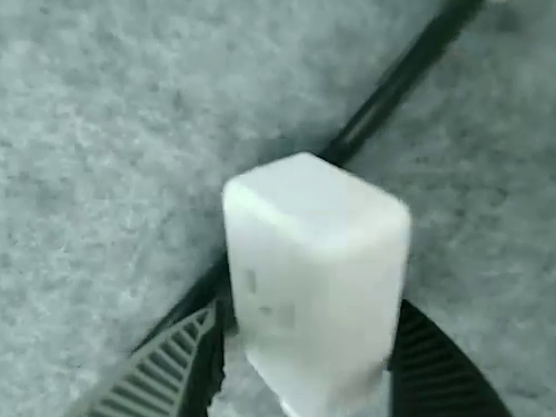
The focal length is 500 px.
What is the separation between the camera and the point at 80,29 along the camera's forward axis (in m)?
0.095

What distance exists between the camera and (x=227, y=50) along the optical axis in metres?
0.098

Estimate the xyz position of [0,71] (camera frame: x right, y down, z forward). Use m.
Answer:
(-0.053, -0.026, 0.097)

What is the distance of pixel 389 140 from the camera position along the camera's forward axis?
0.351 feet

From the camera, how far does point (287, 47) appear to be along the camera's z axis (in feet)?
0.324

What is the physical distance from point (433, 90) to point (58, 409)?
0.117 metres

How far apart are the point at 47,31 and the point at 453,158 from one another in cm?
8.5

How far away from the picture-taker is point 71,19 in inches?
3.72

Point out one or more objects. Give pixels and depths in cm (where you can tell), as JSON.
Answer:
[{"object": "grey felt counter", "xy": [53, 161], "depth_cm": 10.3}, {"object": "black cable", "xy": [398, 77]}, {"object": "white block", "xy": [314, 272]}]

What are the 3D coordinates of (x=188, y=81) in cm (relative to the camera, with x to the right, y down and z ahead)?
(-1.8, -2.5, 10.0)

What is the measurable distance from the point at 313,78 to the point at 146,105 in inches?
1.32

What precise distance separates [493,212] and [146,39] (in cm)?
8.3

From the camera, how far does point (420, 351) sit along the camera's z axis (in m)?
0.097

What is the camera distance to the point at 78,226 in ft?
0.357

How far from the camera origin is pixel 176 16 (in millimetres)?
95
